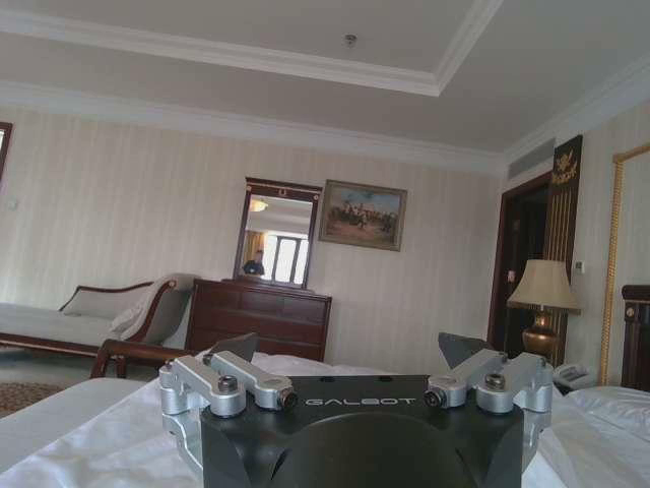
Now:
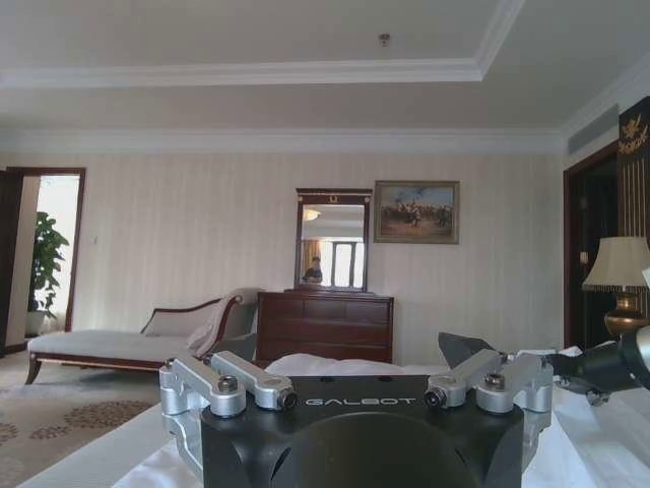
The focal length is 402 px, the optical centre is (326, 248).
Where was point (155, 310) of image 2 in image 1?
[79, 288]
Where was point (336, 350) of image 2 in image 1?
[270, 345]
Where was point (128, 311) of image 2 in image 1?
[47, 286]
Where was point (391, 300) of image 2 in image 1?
[329, 299]
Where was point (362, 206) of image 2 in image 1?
[310, 204]
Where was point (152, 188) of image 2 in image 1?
[89, 157]
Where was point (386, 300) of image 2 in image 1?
[324, 299]
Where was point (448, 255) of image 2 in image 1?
[388, 261]
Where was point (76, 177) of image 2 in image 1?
[1, 133]
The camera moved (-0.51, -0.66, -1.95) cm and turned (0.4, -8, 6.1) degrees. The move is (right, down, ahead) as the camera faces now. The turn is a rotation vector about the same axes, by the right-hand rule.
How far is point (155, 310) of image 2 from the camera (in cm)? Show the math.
Same point in image 1: (79, 288)
Lens distortion: small
With the camera's turn undone = (79, 288) rotated by (-0.4, 8, -6.1) degrees = (156, 309)
Parallax in x = 156 - 155 = 1 px, too small to triangulate
Depth ≈ 396.9 cm
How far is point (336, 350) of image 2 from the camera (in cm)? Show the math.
Same point in image 1: (270, 345)
Lens distortion: small
With the camera's turn undone = (270, 345) rotated by (-0.4, 8, -6.1) degrees = (337, 350)
Parallax in x = 337 - 336 = 1 px, too small to triangulate
Depth ≈ 338.1 cm
